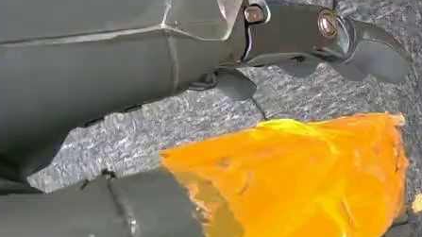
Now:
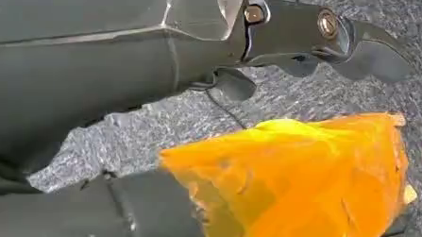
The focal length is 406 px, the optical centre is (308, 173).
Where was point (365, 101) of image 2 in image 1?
[389, 103]
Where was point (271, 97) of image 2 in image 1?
[294, 87]
